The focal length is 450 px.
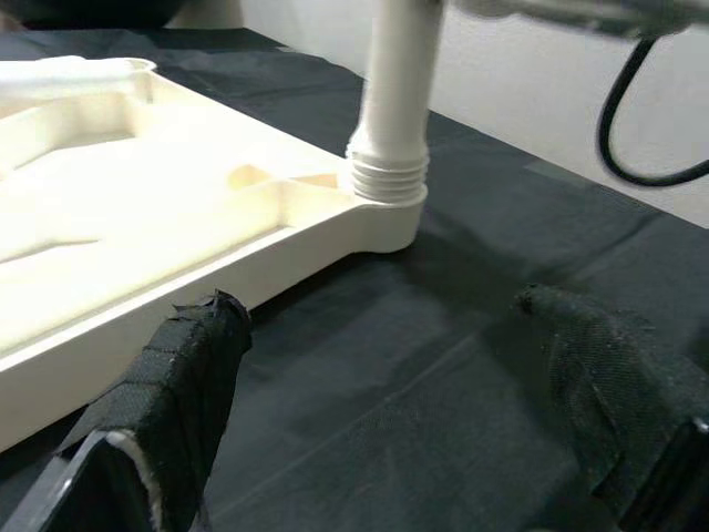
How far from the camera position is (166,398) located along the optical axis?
64 mm

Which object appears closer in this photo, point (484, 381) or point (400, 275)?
point (484, 381)

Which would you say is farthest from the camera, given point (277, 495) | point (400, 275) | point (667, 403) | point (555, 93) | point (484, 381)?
point (555, 93)

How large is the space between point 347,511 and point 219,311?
0.112 m

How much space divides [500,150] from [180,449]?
0.501 m

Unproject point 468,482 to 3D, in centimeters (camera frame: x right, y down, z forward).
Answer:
(4.4, 8.5, 17.5)

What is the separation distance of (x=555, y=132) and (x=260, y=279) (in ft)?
1.326

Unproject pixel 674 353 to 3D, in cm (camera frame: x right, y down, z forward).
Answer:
(5.0, 1.3, 6.9)

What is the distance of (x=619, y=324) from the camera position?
0.077m

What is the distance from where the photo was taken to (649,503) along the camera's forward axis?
65 mm

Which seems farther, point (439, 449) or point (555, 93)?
point (555, 93)

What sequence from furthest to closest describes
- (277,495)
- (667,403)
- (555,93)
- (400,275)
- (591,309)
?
1. (555,93)
2. (400,275)
3. (277,495)
4. (591,309)
5. (667,403)

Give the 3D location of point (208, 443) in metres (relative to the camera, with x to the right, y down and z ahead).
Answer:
(-0.025, 0.030, 0.077)

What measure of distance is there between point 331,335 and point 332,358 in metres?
0.015

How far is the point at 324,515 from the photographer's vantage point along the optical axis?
0.160m

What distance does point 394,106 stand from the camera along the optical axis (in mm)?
257

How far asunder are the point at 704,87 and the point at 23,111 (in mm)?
564

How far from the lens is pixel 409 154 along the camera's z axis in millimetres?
270

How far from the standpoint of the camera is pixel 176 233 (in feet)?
0.777

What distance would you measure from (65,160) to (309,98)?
11.77 inches

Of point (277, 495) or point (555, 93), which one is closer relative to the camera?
point (277, 495)

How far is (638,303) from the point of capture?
0.288 meters

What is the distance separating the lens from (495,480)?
0.176m
